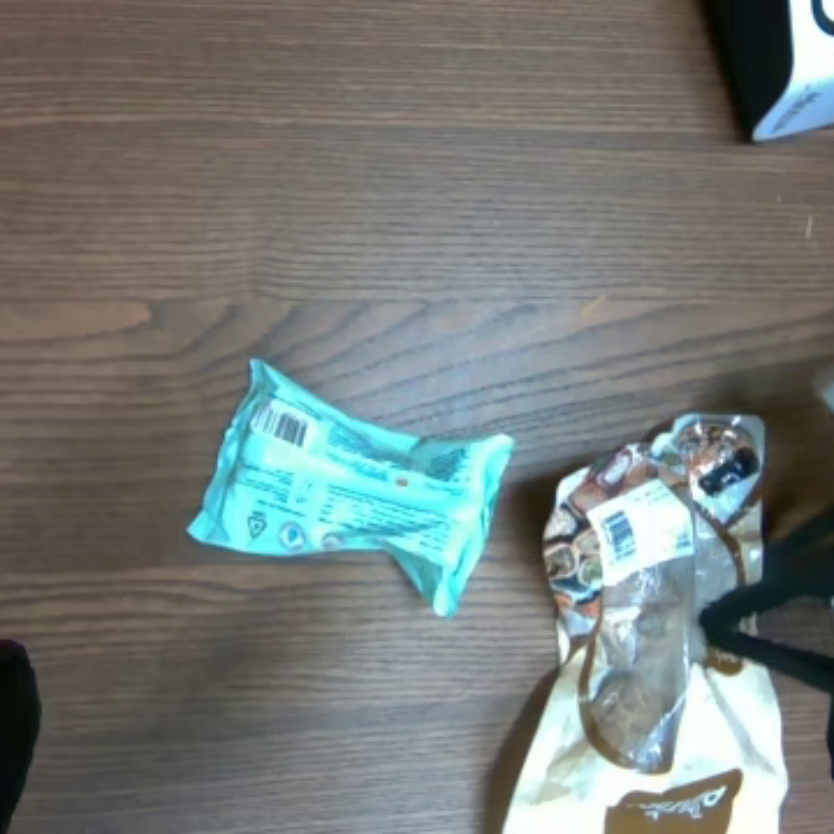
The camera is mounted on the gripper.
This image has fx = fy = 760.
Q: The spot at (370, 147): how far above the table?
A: 0.0 centimetres.
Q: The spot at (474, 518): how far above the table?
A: 3.8 centimetres.
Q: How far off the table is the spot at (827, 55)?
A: 6.1 centimetres.
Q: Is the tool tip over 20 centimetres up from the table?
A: Yep.
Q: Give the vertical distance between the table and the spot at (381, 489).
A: 3.4 centimetres.
